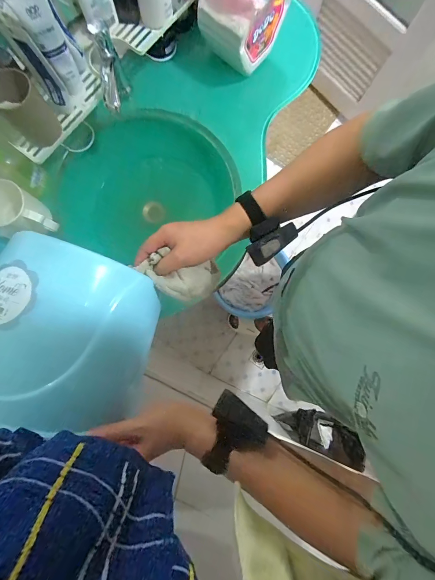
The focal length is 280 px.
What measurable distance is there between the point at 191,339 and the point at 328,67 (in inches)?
57.74

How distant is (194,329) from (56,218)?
0.842 meters

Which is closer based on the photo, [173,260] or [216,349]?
[173,260]

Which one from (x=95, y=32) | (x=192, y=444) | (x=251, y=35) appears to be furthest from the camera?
(x=251, y=35)

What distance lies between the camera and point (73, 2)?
0.447 meters

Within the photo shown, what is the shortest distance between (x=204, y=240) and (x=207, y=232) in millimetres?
13

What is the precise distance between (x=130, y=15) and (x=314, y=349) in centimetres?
71.4

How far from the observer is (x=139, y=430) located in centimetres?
34.1

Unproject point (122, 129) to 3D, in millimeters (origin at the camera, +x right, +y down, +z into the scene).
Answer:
(-222, -374, 617)

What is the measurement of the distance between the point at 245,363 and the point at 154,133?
1.087 metres

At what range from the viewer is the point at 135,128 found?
62.2 cm

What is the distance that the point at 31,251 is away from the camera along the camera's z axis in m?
0.329

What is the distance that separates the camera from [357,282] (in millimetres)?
267

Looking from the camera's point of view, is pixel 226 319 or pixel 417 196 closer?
pixel 417 196

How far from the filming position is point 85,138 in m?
0.595

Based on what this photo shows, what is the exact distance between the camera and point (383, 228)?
0.799ft

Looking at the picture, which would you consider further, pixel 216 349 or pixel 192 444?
pixel 216 349

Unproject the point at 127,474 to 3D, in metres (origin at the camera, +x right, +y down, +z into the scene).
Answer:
(-0.076, 0.154, 0.241)

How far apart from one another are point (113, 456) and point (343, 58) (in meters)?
1.683

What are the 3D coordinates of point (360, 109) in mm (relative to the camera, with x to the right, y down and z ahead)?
(733, -931, 1396)

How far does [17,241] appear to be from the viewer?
0.336 metres

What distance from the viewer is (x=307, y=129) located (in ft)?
4.910

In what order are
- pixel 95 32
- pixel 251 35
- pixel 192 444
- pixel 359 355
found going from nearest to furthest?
pixel 359 355
pixel 192 444
pixel 95 32
pixel 251 35
